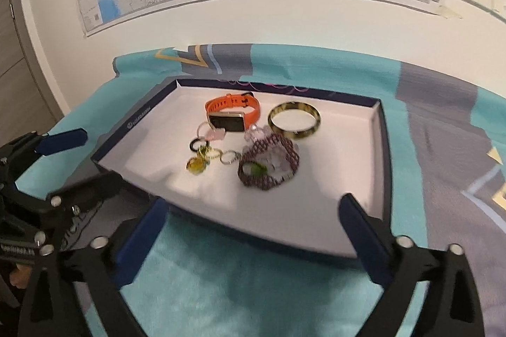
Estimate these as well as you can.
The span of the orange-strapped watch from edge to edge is 60 mm.
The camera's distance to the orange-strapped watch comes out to 241 mm.
